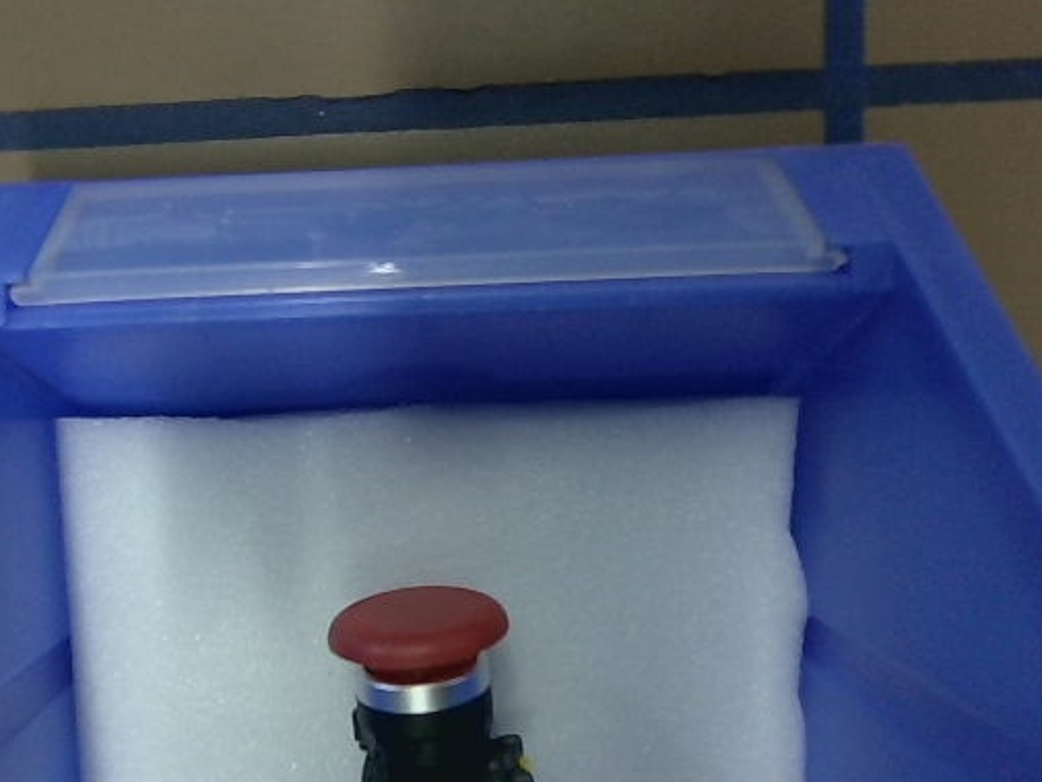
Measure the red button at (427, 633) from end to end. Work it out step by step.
Actual size ≈ 3.7 cm
Edges: (331, 646), (505, 624)
Apparent size = √((505 - 331)² + (646 - 624)²) = 175 px
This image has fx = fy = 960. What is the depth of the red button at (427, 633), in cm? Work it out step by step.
Distance = focal length · actual size / apparent size = 960 · 3.7 / 175 = 20.3 cm
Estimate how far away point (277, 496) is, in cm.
22.3
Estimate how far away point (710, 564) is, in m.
0.22
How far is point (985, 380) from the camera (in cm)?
15.8
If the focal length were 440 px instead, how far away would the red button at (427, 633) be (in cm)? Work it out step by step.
Distance = focal length · actual size / apparent size = 440 · 3.7 / 175 = 9.3 cm
